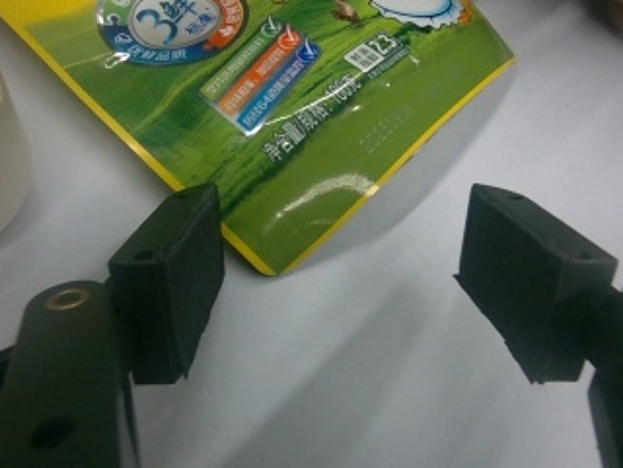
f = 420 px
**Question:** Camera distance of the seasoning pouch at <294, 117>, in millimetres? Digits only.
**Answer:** 109

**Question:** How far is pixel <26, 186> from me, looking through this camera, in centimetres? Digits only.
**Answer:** 9.4

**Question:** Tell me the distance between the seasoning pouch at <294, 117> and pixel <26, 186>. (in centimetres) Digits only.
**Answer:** 6.4

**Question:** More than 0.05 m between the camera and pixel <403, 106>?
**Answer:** yes

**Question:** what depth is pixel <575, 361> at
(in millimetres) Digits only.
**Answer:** 72

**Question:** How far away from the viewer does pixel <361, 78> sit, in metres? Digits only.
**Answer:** 0.115

